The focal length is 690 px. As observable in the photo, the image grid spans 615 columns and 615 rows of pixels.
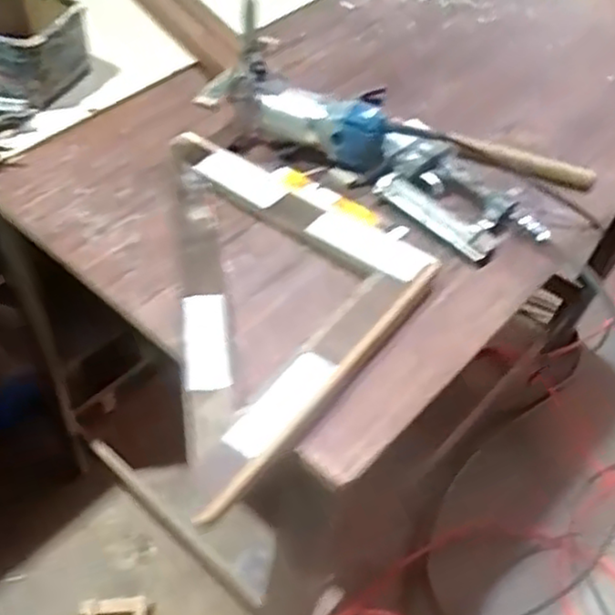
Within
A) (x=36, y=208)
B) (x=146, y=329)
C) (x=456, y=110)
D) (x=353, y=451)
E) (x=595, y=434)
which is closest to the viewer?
(x=353, y=451)

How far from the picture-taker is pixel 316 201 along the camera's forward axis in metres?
0.97

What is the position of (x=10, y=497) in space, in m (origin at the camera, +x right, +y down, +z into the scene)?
(-0.663, 0.422, 1.465)

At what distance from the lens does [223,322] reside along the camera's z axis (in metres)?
0.81

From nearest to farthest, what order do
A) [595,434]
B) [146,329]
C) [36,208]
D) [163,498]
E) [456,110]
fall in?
[146,329]
[36,208]
[456,110]
[163,498]
[595,434]

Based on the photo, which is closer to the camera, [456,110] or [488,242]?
[488,242]

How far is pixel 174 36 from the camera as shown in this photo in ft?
4.50

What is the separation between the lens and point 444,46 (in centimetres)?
127.1

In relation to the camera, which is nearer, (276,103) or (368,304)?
(368,304)

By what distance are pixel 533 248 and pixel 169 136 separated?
543mm

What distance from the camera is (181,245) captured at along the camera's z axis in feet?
2.92

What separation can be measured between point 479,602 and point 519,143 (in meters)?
0.92

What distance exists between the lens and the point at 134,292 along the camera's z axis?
0.84 m

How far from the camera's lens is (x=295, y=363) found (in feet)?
2.52

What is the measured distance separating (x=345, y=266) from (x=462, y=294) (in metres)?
0.15

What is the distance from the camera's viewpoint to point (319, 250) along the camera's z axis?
35.95 inches

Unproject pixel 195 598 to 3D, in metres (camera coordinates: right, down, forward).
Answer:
(-0.232, 0.604, 1.384)

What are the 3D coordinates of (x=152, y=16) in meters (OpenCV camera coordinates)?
(-0.291, -0.538, 1.314)

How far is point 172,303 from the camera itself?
2.681 feet

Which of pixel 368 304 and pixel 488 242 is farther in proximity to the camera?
pixel 488 242

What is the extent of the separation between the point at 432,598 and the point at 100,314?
2.936 ft

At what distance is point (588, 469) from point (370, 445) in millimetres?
1169

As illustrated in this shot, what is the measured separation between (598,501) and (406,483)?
1.500 feet
